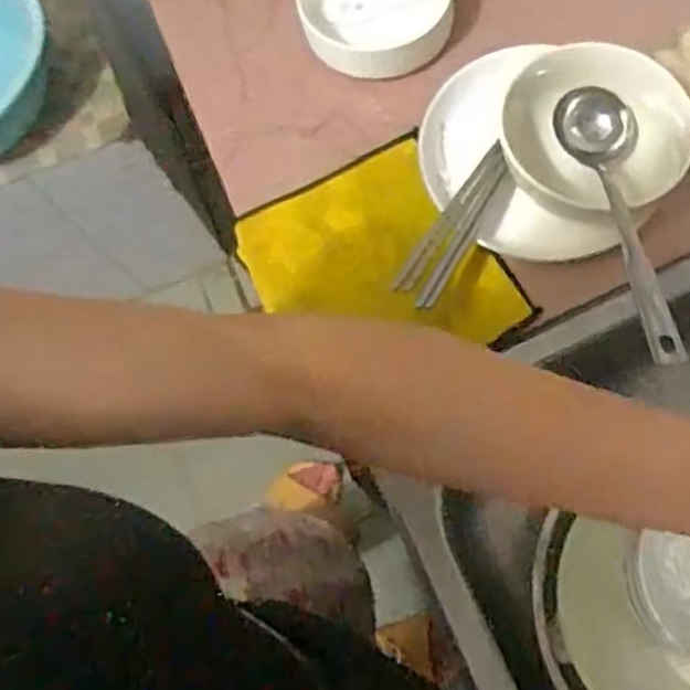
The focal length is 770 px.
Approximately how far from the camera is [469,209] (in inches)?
20.65

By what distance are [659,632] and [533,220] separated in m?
0.29

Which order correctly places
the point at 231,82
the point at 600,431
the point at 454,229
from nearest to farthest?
1. the point at 600,431
2. the point at 454,229
3. the point at 231,82

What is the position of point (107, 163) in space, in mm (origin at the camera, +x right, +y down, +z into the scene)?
(-309, -243, 1042)

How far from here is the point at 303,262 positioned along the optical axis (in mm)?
573

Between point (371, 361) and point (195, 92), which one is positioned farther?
point (195, 92)

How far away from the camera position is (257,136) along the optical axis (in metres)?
0.61

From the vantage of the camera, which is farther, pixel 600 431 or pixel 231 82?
pixel 231 82

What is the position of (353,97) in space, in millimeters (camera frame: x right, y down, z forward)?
(7, -200, 604)

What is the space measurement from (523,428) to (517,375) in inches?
0.88

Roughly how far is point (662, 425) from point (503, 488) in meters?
0.07

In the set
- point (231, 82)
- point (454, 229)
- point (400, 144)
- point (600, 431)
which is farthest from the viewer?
point (231, 82)

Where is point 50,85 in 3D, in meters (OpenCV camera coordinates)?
(-0.411, -0.368, 1.103)

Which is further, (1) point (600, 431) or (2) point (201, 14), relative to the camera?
(2) point (201, 14)

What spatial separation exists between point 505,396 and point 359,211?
274 mm

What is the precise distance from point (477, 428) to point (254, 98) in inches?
15.76

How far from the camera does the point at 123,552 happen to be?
30.2cm

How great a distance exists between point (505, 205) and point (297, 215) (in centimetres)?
15.7

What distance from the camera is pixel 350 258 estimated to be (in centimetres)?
56.6

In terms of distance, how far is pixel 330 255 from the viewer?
0.57m

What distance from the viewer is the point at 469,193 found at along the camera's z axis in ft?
1.73

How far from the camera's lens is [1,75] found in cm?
111.0

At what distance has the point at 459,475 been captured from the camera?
34.9cm
